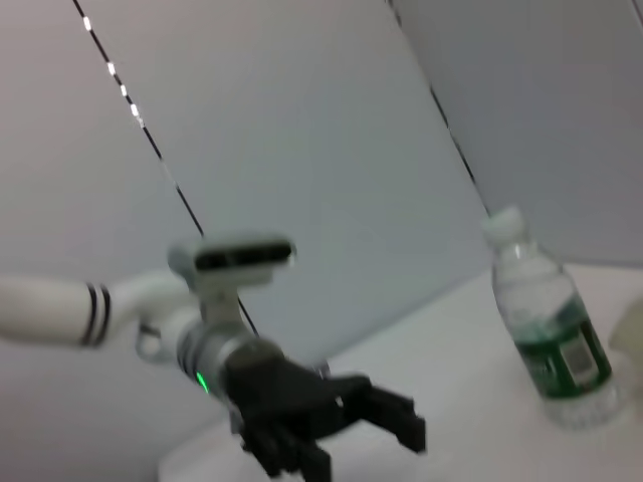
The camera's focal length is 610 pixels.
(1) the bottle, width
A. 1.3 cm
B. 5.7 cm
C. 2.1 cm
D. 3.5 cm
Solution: B
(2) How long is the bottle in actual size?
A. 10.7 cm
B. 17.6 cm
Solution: B
